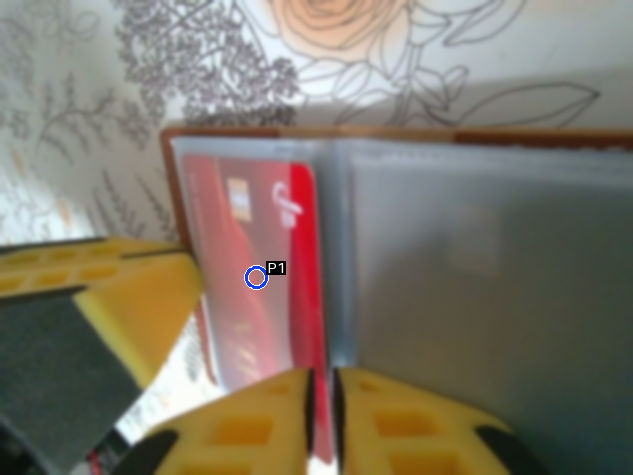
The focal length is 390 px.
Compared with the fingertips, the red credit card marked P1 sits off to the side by 0.02 meters left.
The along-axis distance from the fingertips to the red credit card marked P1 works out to 0.02 meters.
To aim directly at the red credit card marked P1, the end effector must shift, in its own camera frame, up.
